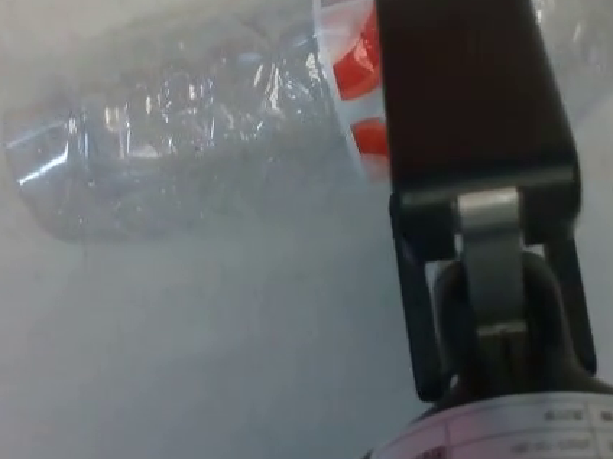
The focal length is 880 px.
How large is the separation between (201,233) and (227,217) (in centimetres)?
1.4

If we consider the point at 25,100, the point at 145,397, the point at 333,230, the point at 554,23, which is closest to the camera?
the point at 554,23

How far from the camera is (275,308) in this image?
0.381m

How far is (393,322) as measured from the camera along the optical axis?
1.247ft

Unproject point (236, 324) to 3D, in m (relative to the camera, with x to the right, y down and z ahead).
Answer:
(-0.031, 0.042, 0.388)

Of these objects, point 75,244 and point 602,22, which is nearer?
point 602,22

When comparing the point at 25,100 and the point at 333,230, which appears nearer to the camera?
the point at 25,100

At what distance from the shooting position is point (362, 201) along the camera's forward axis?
13.58 inches

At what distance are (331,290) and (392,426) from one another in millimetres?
89

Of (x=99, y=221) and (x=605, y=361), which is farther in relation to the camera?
(x=605, y=361)

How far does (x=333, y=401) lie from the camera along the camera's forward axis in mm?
412

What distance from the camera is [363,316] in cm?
38.0

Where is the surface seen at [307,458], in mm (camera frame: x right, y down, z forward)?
(0, 115, 437)

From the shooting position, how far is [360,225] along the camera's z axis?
35.2cm

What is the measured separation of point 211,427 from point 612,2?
0.275 meters

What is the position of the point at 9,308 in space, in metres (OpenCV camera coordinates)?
(-0.129, 0.035, 0.392)

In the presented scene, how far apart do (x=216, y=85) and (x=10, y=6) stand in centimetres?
9.4

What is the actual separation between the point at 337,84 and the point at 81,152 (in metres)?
0.081

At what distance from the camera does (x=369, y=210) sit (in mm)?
347

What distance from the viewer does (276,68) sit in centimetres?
25.8

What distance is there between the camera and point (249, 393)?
413mm

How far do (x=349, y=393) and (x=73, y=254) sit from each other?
0.139m

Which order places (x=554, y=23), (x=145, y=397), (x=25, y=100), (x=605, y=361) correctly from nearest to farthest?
(x=554, y=23) < (x=25, y=100) < (x=605, y=361) < (x=145, y=397)
